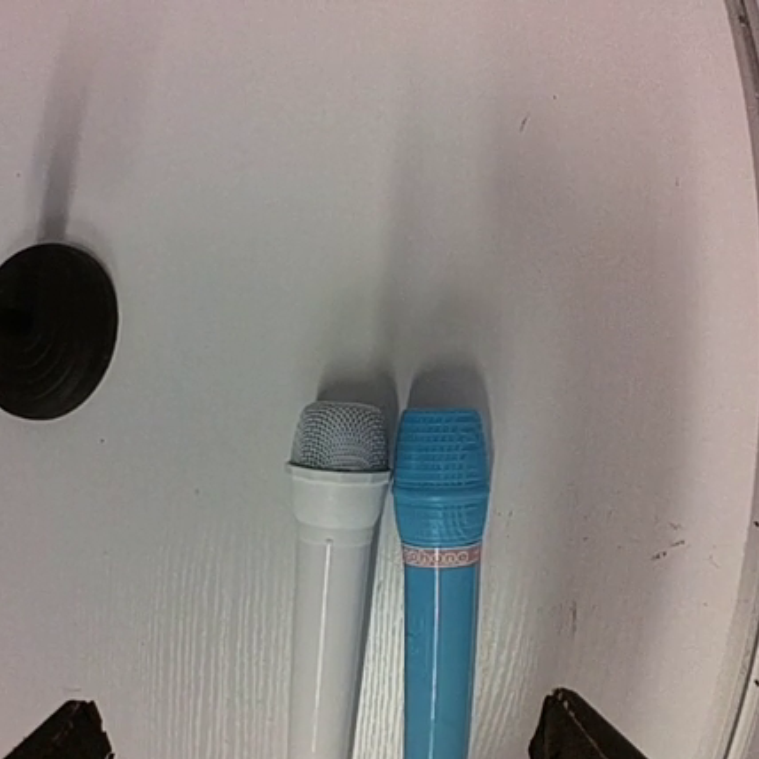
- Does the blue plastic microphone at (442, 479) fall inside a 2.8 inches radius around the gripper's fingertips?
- no
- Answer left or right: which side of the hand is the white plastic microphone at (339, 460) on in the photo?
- right
